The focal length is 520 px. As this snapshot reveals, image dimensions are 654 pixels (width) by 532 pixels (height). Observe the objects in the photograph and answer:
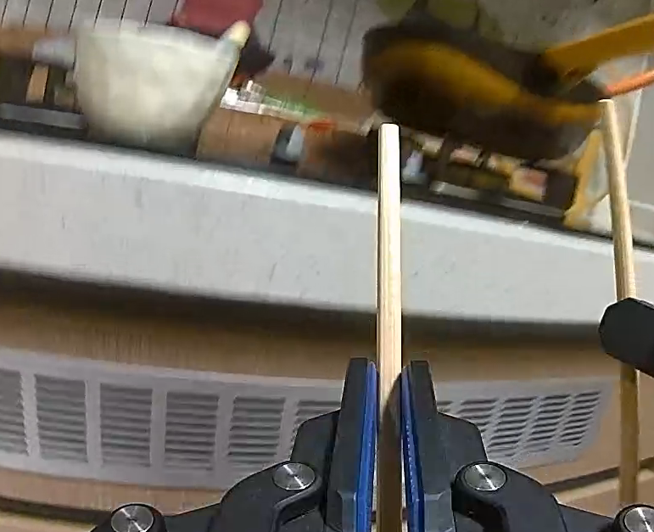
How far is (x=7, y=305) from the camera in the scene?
9.07 inches

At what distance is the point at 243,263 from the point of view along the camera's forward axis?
23.6 centimetres

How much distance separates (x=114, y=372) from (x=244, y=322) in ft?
0.249

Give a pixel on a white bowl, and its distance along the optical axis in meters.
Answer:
(150,84), 0.287 meters

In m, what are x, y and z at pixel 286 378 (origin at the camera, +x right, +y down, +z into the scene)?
(-0.023, 0.062, 0.287)

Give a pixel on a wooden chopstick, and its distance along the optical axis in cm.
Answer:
(386, 248), 14.3 cm

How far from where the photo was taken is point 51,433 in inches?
10.01

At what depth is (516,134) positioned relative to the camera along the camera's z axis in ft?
1.645

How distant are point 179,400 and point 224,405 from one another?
0.025 metres

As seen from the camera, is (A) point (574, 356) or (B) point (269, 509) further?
(A) point (574, 356)

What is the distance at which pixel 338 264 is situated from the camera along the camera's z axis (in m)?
0.250

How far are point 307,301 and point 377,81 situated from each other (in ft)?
1.277

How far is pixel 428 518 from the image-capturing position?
77mm

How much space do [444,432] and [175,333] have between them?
0.193 m

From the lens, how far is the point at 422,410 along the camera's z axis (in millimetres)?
103

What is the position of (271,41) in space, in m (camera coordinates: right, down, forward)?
(-0.093, -0.352, 0.769)

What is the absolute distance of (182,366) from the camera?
267 mm

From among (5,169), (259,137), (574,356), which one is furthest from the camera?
(259,137)

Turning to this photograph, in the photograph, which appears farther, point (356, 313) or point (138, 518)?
point (356, 313)
